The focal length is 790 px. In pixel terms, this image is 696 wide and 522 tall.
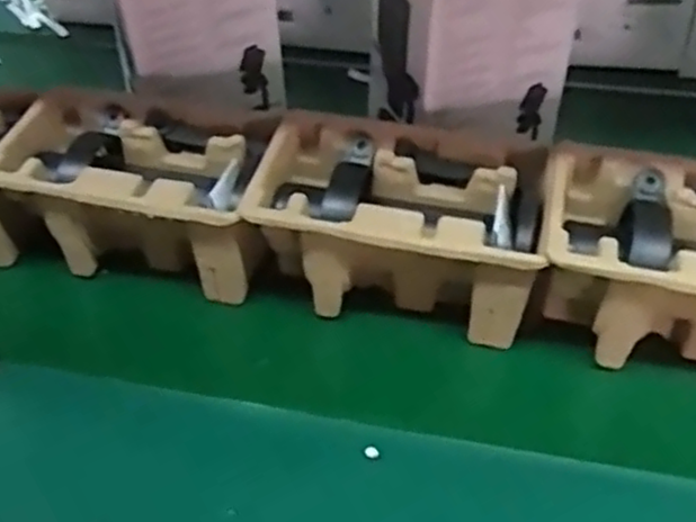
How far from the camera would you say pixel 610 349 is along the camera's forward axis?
604 mm

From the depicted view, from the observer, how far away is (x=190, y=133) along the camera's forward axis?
700mm

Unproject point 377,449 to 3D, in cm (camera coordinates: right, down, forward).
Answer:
(2.1, 13.0, 54.7)

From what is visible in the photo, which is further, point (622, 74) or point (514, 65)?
point (622, 74)

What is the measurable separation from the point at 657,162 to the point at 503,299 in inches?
6.38

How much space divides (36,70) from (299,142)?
48.9 centimetres

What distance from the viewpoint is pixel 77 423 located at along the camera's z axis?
56.6cm

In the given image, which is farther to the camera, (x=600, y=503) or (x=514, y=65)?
(x=514, y=65)

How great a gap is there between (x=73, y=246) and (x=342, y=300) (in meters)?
0.235

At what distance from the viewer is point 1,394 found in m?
0.589

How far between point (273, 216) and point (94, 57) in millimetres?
522

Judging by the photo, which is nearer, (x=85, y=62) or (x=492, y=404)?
(x=492, y=404)

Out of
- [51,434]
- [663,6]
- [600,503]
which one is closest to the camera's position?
[600,503]

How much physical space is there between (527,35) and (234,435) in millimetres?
425

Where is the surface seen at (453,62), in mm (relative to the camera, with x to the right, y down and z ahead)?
(89, -169, 687)

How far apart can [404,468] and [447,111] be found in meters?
0.329

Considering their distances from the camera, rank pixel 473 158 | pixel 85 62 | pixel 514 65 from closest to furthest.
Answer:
pixel 473 158, pixel 514 65, pixel 85 62

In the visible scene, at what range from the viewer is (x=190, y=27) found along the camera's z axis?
0.767m

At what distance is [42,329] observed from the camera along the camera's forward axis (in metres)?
0.660

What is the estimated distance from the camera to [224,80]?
2.648ft

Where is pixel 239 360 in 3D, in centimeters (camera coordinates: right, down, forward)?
(-10.0, 9.2, 72.6)

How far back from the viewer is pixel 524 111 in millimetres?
757

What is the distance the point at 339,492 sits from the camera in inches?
20.32
